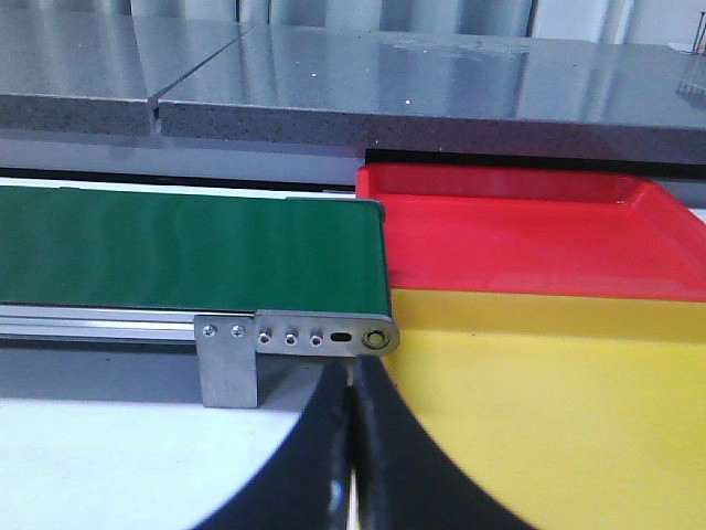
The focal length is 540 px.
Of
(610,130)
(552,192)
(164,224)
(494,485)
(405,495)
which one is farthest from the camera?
(552,192)

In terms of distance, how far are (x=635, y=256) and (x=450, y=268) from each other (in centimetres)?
18.1

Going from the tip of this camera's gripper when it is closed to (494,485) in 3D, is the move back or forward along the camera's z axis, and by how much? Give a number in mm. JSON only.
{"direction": "forward", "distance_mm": 173}

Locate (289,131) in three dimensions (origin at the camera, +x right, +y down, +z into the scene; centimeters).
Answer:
(-6.3, -12.7, 57.6)

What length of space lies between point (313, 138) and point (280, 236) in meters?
0.228

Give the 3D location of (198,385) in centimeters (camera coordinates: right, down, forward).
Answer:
(-9.7, 8.5, 34.9)

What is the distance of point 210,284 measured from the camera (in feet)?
1.064

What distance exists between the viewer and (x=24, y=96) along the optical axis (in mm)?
557

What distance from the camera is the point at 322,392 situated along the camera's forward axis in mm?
96

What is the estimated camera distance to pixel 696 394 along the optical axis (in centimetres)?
35.4

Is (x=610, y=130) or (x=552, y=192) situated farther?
(x=552, y=192)

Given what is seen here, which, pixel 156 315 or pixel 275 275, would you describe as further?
pixel 275 275

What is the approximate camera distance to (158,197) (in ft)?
1.399

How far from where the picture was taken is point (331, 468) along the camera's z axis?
74mm

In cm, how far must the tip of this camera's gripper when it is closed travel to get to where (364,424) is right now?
3.0

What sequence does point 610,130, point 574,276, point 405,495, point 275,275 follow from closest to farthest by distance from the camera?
point 405,495 → point 275,275 → point 574,276 → point 610,130

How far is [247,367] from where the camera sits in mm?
318

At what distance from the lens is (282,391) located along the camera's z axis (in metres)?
0.347

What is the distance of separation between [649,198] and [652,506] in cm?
38.4

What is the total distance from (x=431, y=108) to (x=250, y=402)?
0.382m

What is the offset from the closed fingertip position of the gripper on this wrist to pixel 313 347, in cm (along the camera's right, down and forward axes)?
(-2.3, 2.1, 18.9)

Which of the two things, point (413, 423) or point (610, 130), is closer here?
point (413, 423)

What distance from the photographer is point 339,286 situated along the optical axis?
1.075ft

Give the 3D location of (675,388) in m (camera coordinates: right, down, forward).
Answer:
(0.213, 0.089, 0.358)

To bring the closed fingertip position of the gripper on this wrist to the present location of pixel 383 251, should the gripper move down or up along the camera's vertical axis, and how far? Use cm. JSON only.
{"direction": "up", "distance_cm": 3.3}

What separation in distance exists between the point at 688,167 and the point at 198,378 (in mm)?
557
